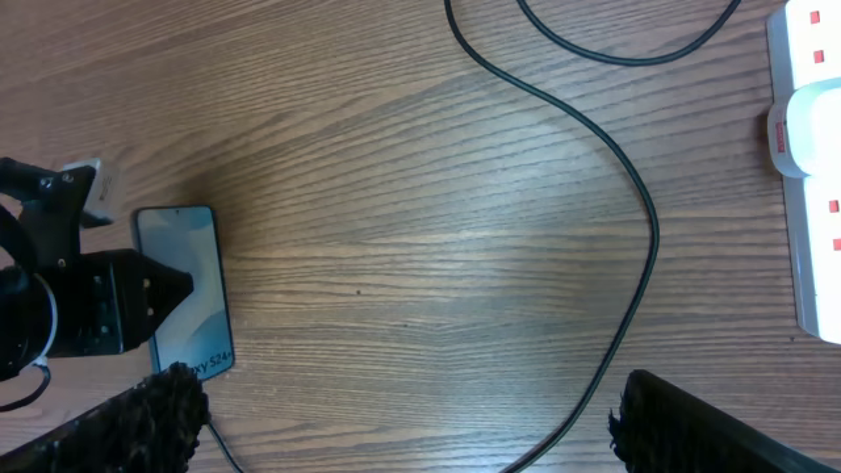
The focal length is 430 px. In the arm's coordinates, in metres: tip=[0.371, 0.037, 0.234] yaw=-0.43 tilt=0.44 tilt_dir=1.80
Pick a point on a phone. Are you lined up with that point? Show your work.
Phone: at (176, 238)
Going straight down, the gripper lands at: (506, 254)
Offset right in the picture: about -0.272 m
Offset up in the picture: about 0.007 m
Picture right, in the arm's axes = (cos(yaw), sin(yaw)) = (cos(-0.43), sin(-0.43)) = (0.909, -0.417)
Picture up, in the arm's axes = (-sin(yaw), cos(yaw)) = (0.417, 0.909)
Move = offset right * picture right + offset up * picture up = -0.272 * (0.909, -0.417) + 0.007 * (0.417, 0.909) = (-0.244, 0.120) m
Goal = tip + move = (0.371, 0.037) + (-0.244, 0.120) = (0.127, 0.157) m
Length of the move = sqrt((-0.244)^2 + 0.120^2) = 0.272 m
Lined up (within 0.02 m)? 0.272 >= 0.02, so no
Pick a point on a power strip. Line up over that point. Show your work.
Power strip: at (804, 25)
Going straight down, the gripper lands at: (506, 254)
Offset right in the picture: about 0.166 m
Offset up in the picture: about 0.141 m
Picture right, in the arm's axes = (cos(yaw), sin(yaw)) = (cos(-0.43), sin(-0.43)) = (0.909, -0.417)
Picture up, in the arm's axes = (-sin(yaw), cos(yaw)) = (0.417, 0.909)
Move = offset right * picture right + offset up * picture up = 0.166 * (0.909, -0.417) + 0.141 * (0.417, 0.909) = (0.210, 0.059) m
Goal = tip + move = (0.371, 0.037) + (0.210, 0.059) = (0.581, 0.096) m
Length of the move = sqrt(0.210^2 + 0.059^2) = 0.218 m
Lined up to begin with (within 0.02 m)? 0.218 >= 0.02, so no
